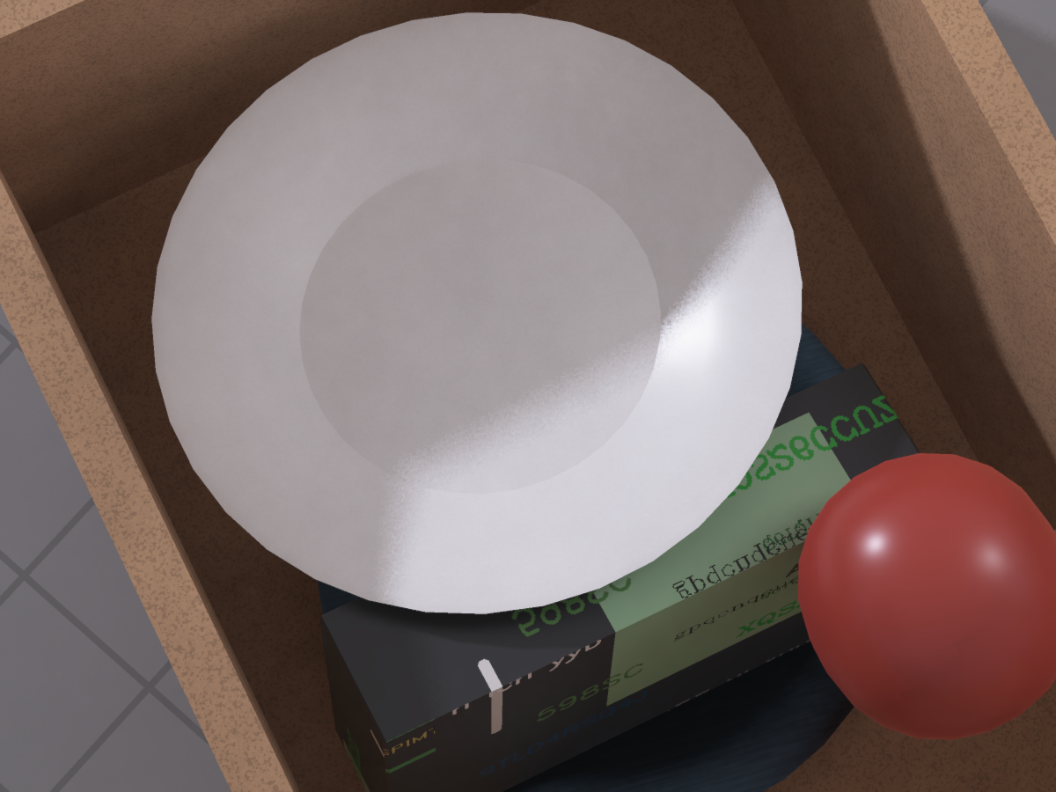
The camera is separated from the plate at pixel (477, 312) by 0.774 m.
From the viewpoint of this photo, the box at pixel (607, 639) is 0.734 m away.
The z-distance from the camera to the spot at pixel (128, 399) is 0.859 m.
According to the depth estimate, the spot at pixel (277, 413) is 0.761 m from the camera.
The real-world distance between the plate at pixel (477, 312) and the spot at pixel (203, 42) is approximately 0.109 m.
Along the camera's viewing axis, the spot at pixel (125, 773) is 0.838 m out.
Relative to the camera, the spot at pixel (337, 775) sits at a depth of 0.837 m.
